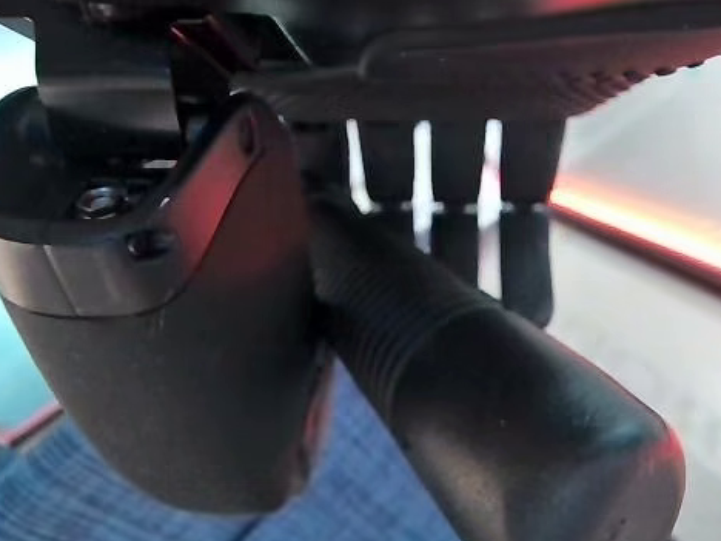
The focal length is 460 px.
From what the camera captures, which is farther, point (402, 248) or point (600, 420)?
point (402, 248)

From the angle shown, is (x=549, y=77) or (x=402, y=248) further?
(x=402, y=248)

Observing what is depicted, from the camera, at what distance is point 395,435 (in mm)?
70

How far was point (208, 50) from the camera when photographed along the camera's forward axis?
58mm

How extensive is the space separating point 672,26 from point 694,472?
680 mm

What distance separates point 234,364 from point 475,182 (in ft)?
0.273

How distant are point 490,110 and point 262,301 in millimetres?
51

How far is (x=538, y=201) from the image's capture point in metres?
0.127

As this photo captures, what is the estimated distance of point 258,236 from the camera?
6.6 cm

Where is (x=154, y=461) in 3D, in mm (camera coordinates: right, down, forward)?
(-30, 28, 71)

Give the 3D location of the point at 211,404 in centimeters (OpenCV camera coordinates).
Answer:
(-2.1, 1.9, 6.8)

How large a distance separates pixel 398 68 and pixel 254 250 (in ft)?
0.101

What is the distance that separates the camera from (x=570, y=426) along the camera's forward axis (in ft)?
0.180

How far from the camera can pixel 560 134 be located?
0.387ft

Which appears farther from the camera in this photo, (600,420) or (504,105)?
(504,105)

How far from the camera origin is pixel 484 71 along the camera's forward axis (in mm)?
61

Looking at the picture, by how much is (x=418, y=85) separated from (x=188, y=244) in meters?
0.038

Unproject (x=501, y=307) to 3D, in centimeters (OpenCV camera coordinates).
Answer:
(2.3, 0.6, 7.5)

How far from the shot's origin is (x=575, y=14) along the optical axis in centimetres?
5.0

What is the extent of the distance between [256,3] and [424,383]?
5.2 cm

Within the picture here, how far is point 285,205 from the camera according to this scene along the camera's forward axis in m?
0.070
